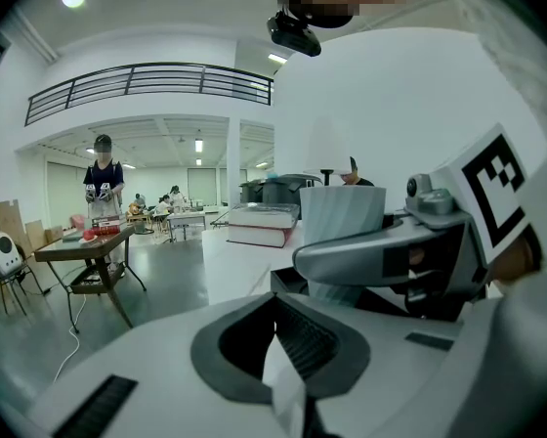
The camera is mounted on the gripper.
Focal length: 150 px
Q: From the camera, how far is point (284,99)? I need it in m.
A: 2.47 meters.
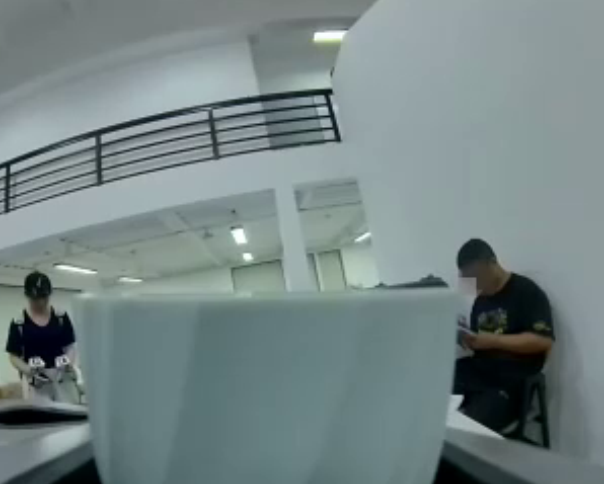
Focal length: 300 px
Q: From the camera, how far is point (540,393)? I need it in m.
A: 1.04 meters.
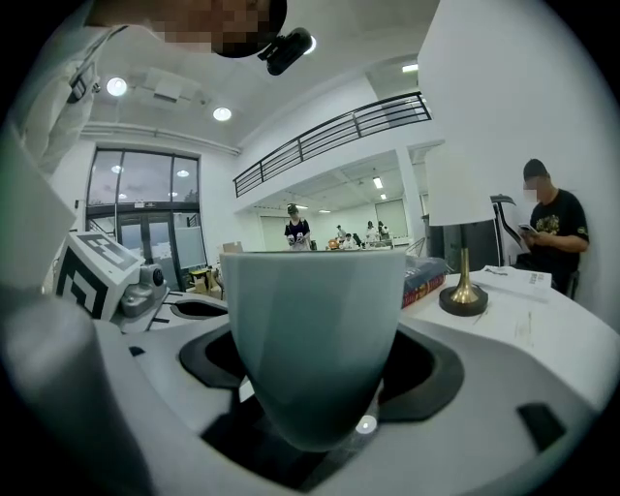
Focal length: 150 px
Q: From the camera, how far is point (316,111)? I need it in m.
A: 3.22 meters.
